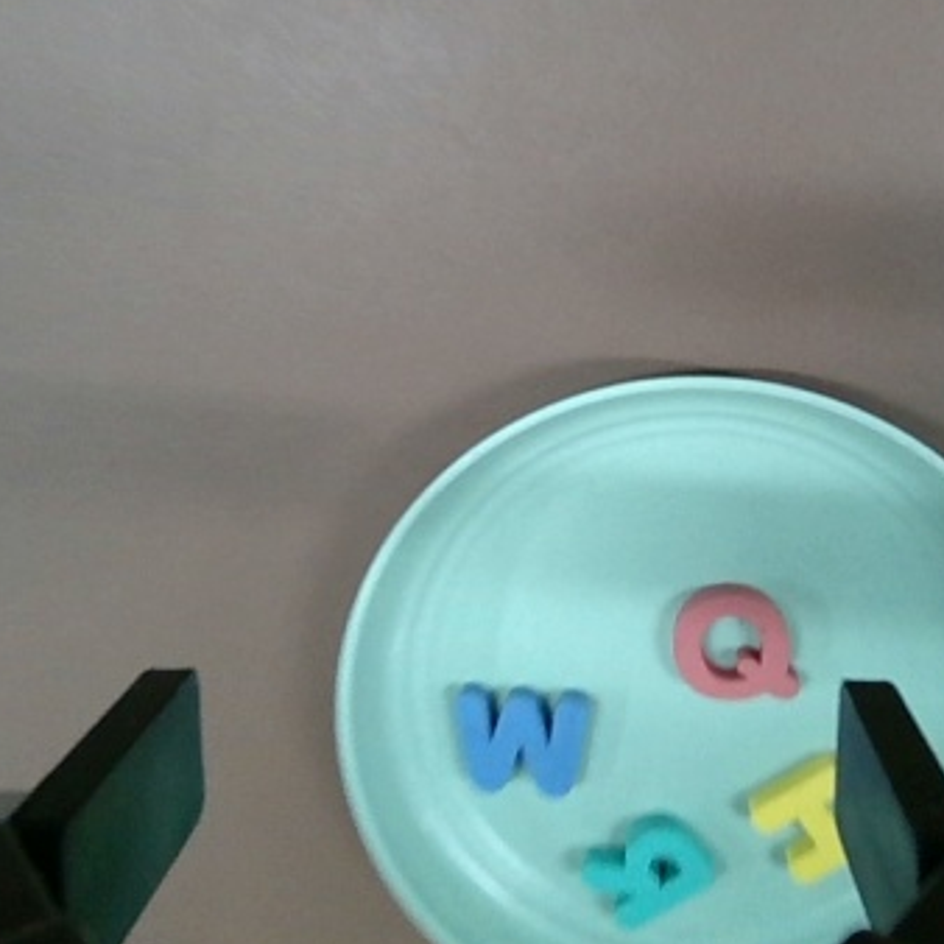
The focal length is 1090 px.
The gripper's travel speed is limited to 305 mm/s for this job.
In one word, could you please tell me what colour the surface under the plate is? Brownish-grey
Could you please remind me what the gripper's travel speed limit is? It is 305 mm/s.
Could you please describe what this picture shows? A pale green plate holding colourful letter shapes sits on a plain brownish-grey surface, with two dark gripper fingers visible at the lower edges.
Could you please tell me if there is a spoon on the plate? No, there isn't.
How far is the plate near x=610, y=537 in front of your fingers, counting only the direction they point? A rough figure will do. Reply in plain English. Around 15 cm forward.
